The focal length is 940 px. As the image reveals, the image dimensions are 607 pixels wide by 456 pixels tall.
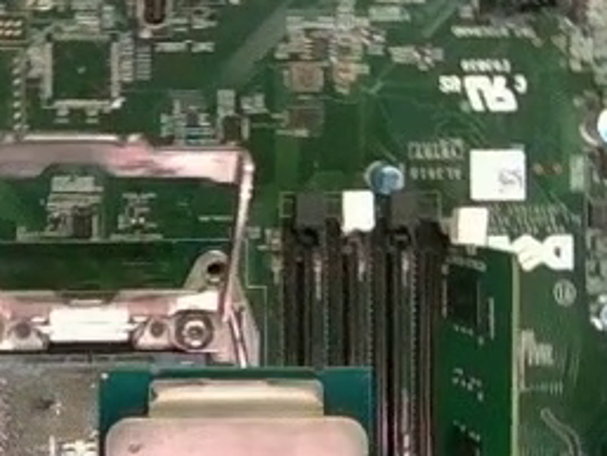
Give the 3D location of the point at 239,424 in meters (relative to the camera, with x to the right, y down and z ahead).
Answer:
(-0.011, 0.032, 0.157)

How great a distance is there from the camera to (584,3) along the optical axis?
0.735 feet

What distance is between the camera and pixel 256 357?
0.710ft

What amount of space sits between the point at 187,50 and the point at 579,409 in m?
0.12

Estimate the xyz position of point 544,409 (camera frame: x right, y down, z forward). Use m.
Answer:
(0.055, 0.042, 0.231)

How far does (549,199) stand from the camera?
0.747 ft

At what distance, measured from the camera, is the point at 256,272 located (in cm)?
21.7

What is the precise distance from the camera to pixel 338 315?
21.7 centimetres

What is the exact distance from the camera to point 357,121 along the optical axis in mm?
218

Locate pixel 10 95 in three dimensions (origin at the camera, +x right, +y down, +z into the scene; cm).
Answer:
(-6.6, -3.0, 20.4)

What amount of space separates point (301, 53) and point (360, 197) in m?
0.04

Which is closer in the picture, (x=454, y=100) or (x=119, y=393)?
(x=119, y=393)

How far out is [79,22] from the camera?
205 millimetres

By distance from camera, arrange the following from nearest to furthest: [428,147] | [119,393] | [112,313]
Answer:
[119,393]
[112,313]
[428,147]

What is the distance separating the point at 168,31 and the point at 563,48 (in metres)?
0.09

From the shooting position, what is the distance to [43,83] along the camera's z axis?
205mm

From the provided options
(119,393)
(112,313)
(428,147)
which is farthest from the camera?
(428,147)

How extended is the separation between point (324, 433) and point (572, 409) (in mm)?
95

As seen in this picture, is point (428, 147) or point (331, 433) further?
point (428, 147)

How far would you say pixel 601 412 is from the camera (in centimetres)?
23.4

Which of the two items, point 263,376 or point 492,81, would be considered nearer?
point 263,376

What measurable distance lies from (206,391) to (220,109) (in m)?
0.08

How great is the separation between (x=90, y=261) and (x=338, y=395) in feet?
0.24
